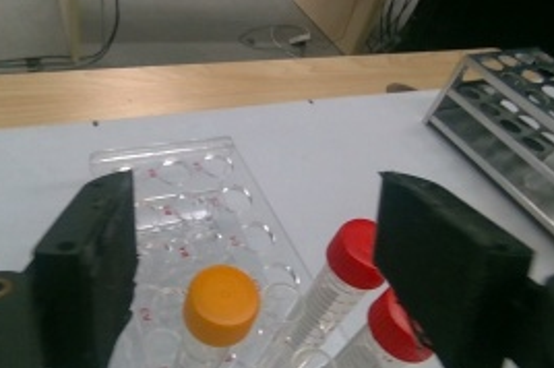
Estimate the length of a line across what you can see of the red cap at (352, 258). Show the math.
Actual size ≈ 2.0 cm
Endpoints: (348, 222), (356, 286)
Size in pixels = √((356 - 348)² + (286 - 222)²) = 64 px
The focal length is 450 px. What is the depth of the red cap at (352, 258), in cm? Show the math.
Distance from the camera = focal length · actual size / size in pixels = 450 · 2.0 / 64 = 14.1 cm
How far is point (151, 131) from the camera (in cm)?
35.3
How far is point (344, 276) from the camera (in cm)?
14.1
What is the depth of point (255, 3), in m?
2.193
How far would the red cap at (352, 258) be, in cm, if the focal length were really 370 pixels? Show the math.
Distance from the camera = focal length · actual size / size in pixels = 370 · 2.0 / 64 = 11.6 cm
